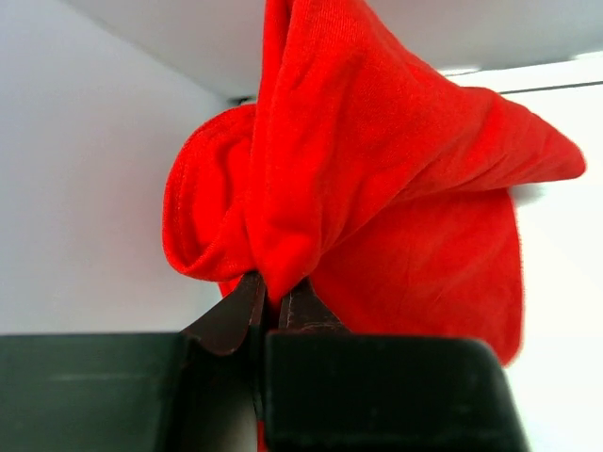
Tell me the distance from the viewpoint to point x=242, y=401. Use centimeters.
Answer:
6.5 cm
is point x=206, y=112 further away than 30 cm from cam
Yes or no?
Answer:
yes
Any idea how far point x=273, y=239 is from point x=176, y=53 (centimeters)?
Answer:
34.1 cm
I'm wondering how far point x=282, y=109 is from point x=206, y=112. Use centimeters.
Answer:
37.4 cm
Which is at less depth: point x=273, y=239 or point x=542, y=200?
Answer:
point x=273, y=239
distance camera point x=396, y=90
Use centimeters.
Answer:
13.0 cm
From the camera, how far is point x=176, y=53 (centimeters)?
Answer:
37.5 cm
